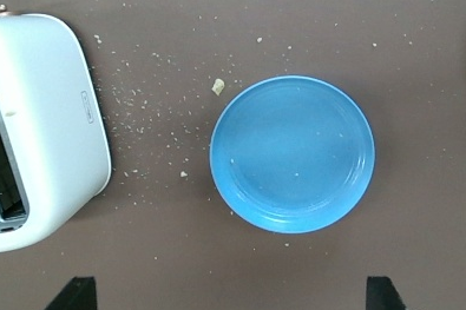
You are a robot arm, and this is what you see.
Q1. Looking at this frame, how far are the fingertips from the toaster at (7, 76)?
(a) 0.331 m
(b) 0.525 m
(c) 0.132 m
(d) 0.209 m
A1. a

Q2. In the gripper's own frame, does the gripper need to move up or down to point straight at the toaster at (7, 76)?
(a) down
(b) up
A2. b

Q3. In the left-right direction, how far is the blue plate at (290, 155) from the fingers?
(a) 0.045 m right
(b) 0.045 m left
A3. a

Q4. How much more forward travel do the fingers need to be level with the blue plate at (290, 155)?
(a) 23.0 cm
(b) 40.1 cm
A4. b

